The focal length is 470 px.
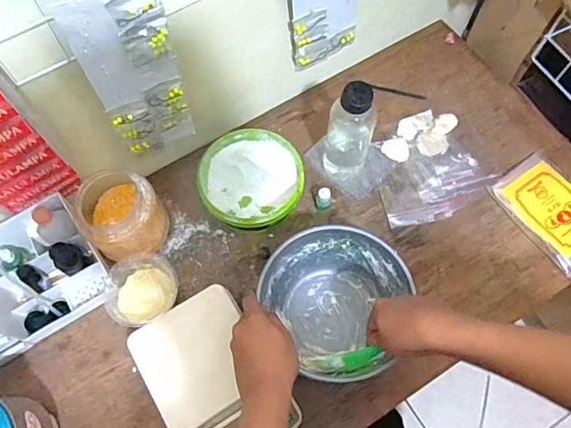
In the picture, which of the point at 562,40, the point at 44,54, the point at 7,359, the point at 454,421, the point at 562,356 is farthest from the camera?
the point at 454,421

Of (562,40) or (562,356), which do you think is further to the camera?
(562,40)

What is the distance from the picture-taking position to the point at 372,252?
2.130 feet

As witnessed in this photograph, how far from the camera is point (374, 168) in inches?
30.14

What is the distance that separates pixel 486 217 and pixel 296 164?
0.999ft

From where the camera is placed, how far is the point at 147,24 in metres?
0.478

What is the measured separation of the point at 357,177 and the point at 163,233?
31.8 centimetres

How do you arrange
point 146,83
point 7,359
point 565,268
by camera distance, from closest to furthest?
point 146,83, point 7,359, point 565,268

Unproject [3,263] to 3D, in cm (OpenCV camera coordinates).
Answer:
(-39.0, 6.9, 64.0)

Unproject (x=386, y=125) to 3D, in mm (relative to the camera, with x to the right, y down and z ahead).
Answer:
(168, -147, 796)

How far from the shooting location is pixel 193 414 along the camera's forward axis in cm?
58.3

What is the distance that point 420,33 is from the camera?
2.895 feet

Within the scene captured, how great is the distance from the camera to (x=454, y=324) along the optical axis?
44.5cm

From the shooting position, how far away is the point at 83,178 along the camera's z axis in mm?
646

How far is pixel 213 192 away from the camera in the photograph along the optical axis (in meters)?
0.746

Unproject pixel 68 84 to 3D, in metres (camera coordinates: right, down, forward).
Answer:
(-0.250, -0.149, 0.536)

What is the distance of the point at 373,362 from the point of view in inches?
23.42

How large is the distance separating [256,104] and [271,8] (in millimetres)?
180

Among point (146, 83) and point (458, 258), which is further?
point (458, 258)

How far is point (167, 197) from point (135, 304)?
0.583ft

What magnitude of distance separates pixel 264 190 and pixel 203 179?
0.327ft

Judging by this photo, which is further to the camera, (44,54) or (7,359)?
(7,359)

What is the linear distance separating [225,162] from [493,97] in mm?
473
